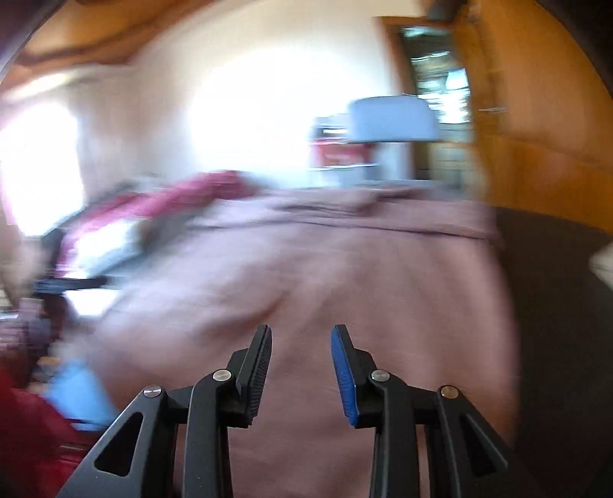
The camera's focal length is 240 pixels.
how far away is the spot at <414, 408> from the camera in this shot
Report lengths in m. Somewhere near 0.064 m.
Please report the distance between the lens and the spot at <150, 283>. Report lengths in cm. The depth is 33.6 cm.
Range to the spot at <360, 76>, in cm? Close to 181.6 cm.
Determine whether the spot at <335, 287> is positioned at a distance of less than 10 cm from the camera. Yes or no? no
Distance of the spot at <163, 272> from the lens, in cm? It's about 36.1 cm away.
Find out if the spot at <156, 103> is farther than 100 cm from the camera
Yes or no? yes
